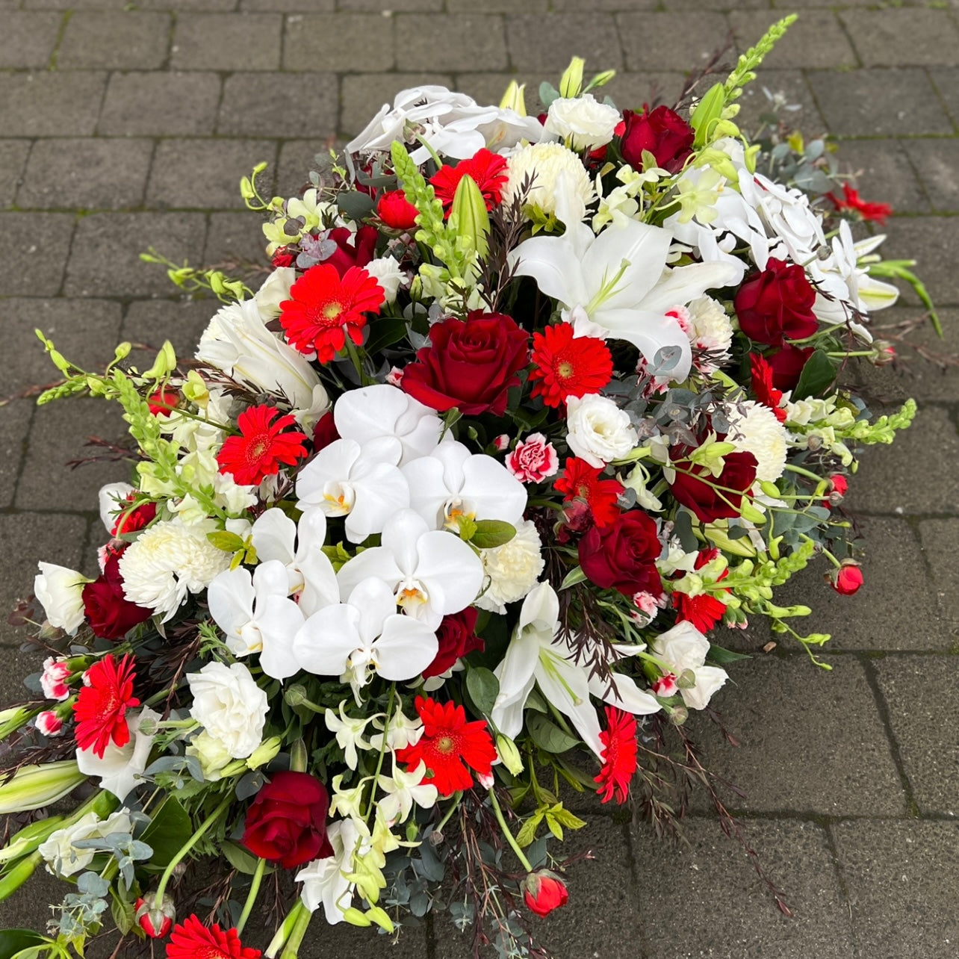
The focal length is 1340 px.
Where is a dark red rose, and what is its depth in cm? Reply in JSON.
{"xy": [469, 364], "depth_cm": 105.9}
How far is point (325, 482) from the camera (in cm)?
109.6
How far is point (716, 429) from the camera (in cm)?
114.2
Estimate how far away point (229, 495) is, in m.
1.09
